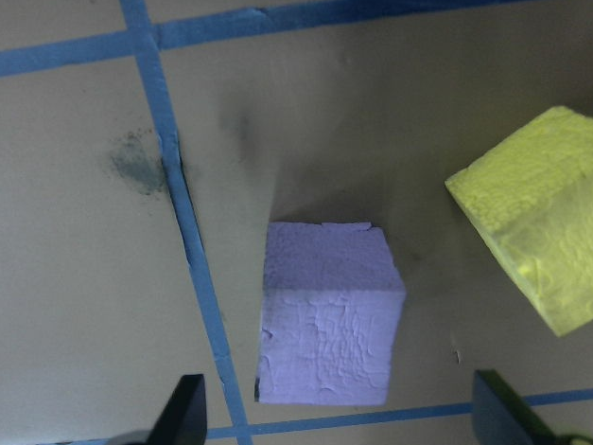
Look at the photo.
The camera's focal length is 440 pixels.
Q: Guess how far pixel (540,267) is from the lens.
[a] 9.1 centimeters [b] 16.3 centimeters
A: b
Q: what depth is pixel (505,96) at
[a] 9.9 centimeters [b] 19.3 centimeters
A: b
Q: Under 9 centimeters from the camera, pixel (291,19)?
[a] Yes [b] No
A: b
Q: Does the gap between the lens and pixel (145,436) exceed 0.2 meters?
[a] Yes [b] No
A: a
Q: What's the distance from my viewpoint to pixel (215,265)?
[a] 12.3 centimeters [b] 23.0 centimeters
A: b
